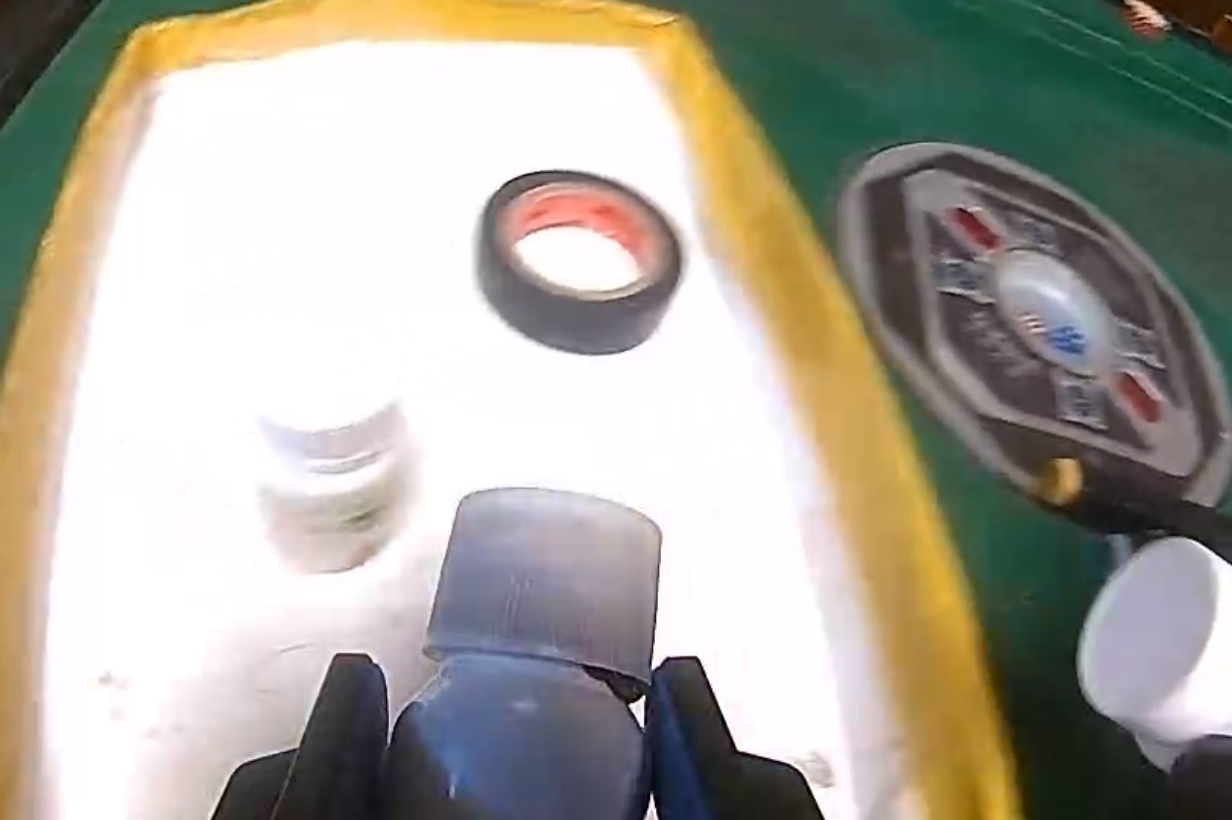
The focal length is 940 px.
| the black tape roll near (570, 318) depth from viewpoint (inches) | 10 |
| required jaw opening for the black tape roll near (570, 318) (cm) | 6 |
